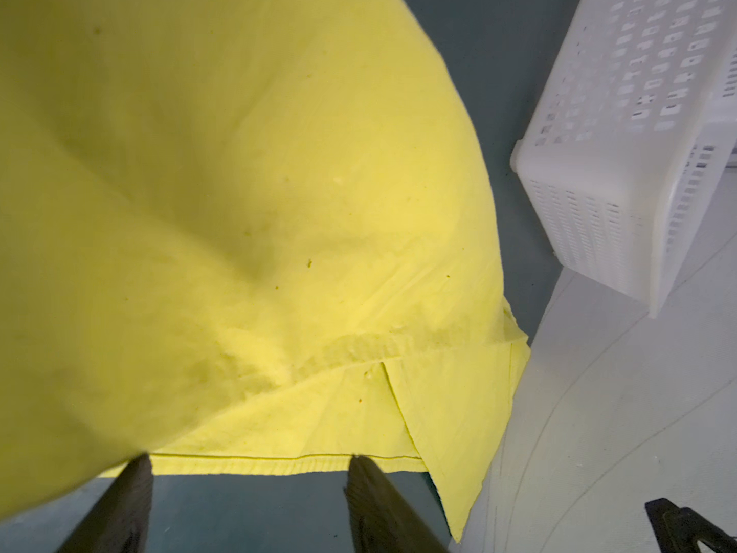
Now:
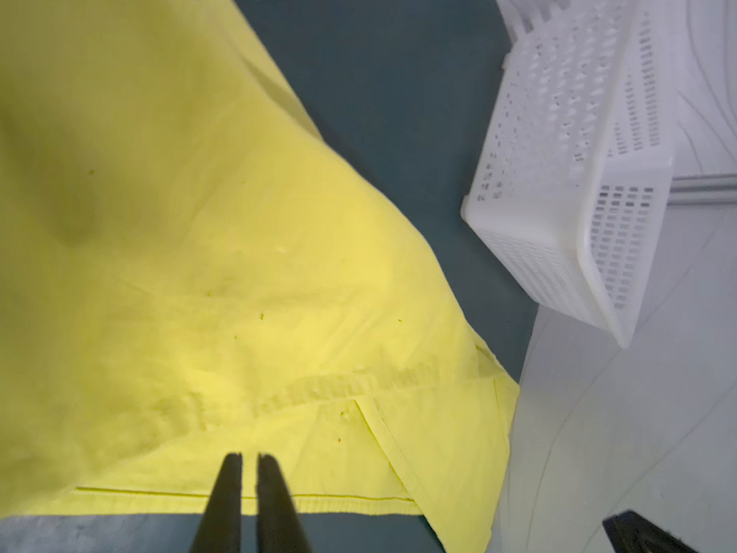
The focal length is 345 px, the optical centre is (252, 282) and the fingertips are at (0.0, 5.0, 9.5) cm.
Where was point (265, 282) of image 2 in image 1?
[316, 221]
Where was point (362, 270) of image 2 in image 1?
[427, 213]
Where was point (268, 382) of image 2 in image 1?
[306, 342]
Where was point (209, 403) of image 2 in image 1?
[245, 368]
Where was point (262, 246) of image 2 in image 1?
[317, 174]
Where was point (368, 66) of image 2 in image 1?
out of view
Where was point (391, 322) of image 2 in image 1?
[439, 277]
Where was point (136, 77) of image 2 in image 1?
out of view
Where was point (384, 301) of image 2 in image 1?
[440, 253]
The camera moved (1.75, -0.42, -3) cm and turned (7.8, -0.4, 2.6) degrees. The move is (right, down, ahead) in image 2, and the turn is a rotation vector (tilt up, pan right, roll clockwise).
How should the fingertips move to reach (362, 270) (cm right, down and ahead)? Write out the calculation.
Same point in image 1: (427, 213)
Lens distortion: small
With the camera's turn undone = (427, 213) rotated by (-7.8, 0.4, -2.6) degrees = (424, 253)
Shift in x = 424 − 362 = 62 px
Pixels from centre = 424 − 252 = 172 px
Depth = (focal length × move right − pixels from centre × move ahead) ÷ shift = (345 × 1.75 − 172 × (-3)) ÷ 62 = (603.75 − (-516)) ÷ 62 = 1119.75 ÷ 62 = 18.1 cm
Right of the camera = (x − centre x) × depth ÷ focal length = (362 − 252) × 18.1 ÷ 345 = 5.8 cm
Down from the camera = (y − centre y) × depth ÷ focal length = (270 − 282) × 18.1 ÷ 345 = -0.6 cm
Offset = (right, down, depth) − fingertips = (5.8, -0.6, 18.1) − (0.0, 5.0, 9.5) = (5.8, -5.6, 8.6) cm
Between the fingers? no
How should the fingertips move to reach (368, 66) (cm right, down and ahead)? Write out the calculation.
Same point in image 1: out of view, so can't triangulate
Depth by eye ≈ 24.3 cm
Right of the camera ≈ 8.2 cm
Down from the camera ≈ -14.3 cm
Offset = (right, down, depth) − fingertips = (8.2, -14.3, 24.3) − (0.0, 5.0, 9.5) = (8.2, -19.3, 14.8) cm
Between the fingers? no
